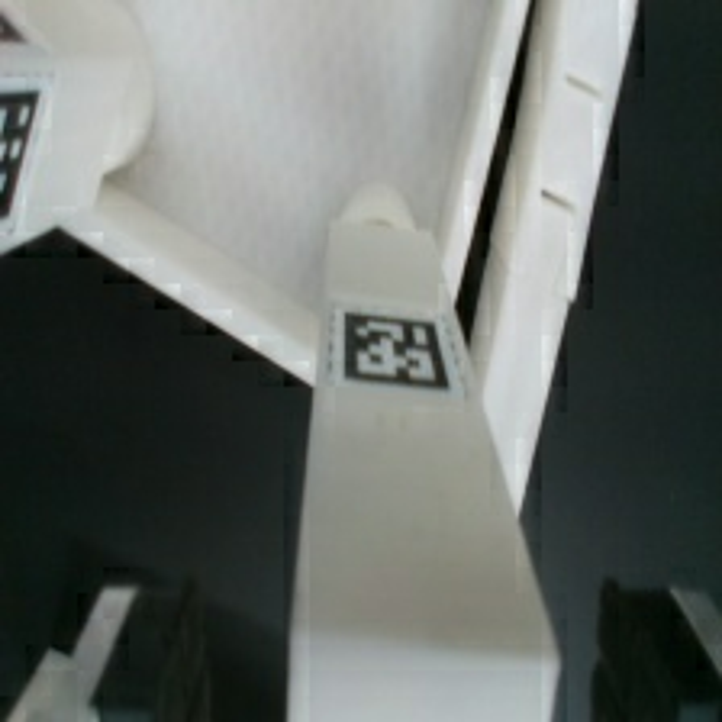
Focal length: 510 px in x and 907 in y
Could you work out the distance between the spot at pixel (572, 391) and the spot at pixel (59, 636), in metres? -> 0.228 metres.
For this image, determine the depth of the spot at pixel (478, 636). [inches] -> 2.4 inches.
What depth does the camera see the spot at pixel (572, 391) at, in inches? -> 8.0 inches.
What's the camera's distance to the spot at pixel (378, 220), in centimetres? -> 16.4 centimetres.
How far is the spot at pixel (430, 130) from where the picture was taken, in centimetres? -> 18.4 centimetres.
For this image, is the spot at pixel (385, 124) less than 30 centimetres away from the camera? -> Yes.
